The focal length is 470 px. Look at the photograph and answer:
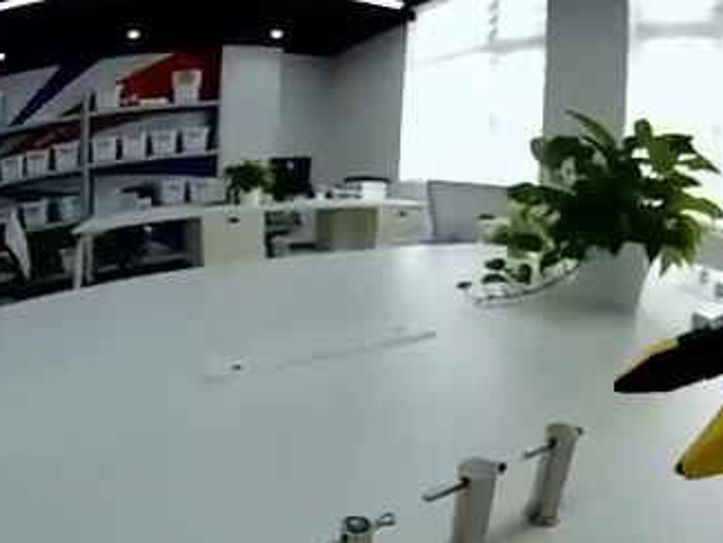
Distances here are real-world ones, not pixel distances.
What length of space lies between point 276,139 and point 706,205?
5.67 meters

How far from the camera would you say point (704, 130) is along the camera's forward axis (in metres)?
2.00

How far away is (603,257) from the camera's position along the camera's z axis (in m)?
0.75

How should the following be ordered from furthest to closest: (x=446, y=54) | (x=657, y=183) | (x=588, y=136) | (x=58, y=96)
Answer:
1. (x=58, y=96)
2. (x=446, y=54)
3. (x=588, y=136)
4. (x=657, y=183)

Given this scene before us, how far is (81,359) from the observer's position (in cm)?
51.6

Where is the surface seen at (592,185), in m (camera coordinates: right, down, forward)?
(0.395, -0.167, 0.751)

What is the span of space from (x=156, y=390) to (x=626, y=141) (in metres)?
0.85

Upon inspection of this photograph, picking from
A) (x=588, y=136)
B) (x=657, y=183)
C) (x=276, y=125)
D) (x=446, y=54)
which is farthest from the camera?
(x=276, y=125)

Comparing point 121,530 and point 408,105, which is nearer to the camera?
point 121,530

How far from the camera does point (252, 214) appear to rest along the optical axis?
3.10 meters

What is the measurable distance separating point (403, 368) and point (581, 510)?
0.26 m

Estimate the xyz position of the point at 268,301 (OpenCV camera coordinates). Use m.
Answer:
(-0.150, 0.045, 0.751)

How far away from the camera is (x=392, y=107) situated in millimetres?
4796

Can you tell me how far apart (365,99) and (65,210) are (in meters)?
3.54

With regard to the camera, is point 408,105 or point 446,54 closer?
point 446,54

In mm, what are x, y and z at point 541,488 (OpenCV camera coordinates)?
(111, 129, 251)

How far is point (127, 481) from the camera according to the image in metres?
0.29

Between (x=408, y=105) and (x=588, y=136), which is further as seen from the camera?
(x=408, y=105)

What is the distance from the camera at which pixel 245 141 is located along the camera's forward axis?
5.52 m

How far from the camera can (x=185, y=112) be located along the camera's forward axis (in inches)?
197.53

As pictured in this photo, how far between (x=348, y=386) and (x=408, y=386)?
2.34 inches

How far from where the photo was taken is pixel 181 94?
4.96 metres

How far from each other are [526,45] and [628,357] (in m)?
3.35
